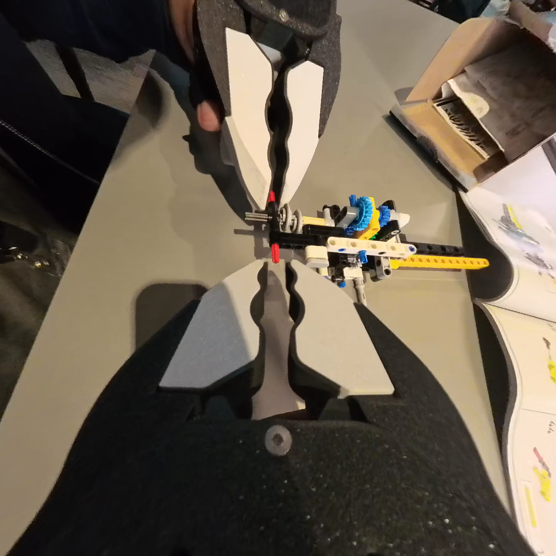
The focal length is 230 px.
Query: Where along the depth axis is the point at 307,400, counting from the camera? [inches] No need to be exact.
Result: 3 in
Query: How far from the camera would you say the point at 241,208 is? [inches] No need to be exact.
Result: 8 in
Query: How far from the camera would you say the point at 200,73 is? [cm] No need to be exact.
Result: 14 cm
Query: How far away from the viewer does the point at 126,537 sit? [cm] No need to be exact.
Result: 4 cm
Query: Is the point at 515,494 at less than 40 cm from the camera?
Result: yes
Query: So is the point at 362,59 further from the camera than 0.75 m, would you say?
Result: no
